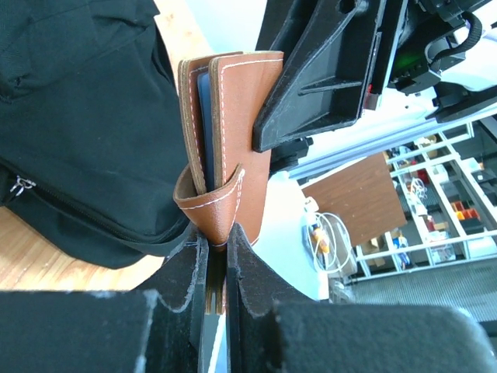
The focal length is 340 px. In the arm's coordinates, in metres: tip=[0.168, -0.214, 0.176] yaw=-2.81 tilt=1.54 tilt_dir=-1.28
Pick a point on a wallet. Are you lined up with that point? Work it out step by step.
Wallet: at (245, 73)
Spot straight below the gripper: (10, 297)
Offset right in the picture: about -0.036 m, after correcting for the viewing angle (in raw pixels, the point is right of the landing spot)
Offset up in the picture: about 0.041 m
Picture right, in the arm's axes = (cos(yaw), sin(yaw)) = (cos(-2.81), sin(-2.81)) = (-0.946, -0.326)
Picture up, in the arm's axes = (-sin(yaw), cos(yaw)) = (0.326, -0.946)
Move = offset right * picture right + offset up * picture up = -0.036 * (-0.946, -0.326) + 0.041 * (0.326, -0.946) = (0.047, -0.027) m
New position = tip + move = (0.168, -0.214) + (0.047, -0.027) = (0.215, -0.241) m
Distance to move = sqrt(0.047^2 + (-0.027)^2) = 0.054 m
Lined up (within 0.02 m)? 0.054 >= 0.02, so no
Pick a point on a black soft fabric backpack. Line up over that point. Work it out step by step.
Black soft fabric backpack: at (29, 88)
Spot straight below the gripper: (10, 297)
Offset right in the picture: about -0.067 m, after correcting for the viewing angle (in raw pixels, the point is right of the landing spot)
Offset up in the picture: about 0.098 m
Picture right, in the arm's axes = (cos(yaw), sin(yaw)) = (cos(-2.81), sin(-2.81)) = (-0.946, -0.326)
Picture up, in the arm's axes = (-sin(yaw), cos(yaw)) = (0.326, -0.946)
Move = offset right * picture right + offset up * picture up = -0.067 * (-0.946, -0.326) + 0.098 * (0.326, -0.946) = (0.095, -0.071) m
New position = tip + move = (0.168, -0.214) + (0.095, -0.071) = (0.263, -0.285) m
Distance to move = sqrt(0.095^2 + (-0.071)^2) = 0.119 m
Already lined up (within 0.02 m)? 0.119 >= 0.02, so no
